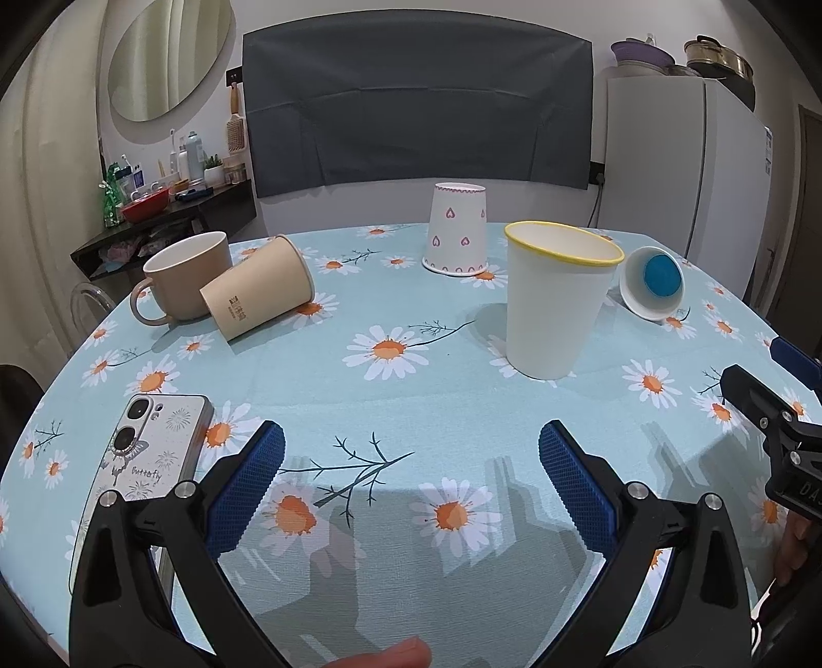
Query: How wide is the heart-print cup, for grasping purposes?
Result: Approximately 61 mm.
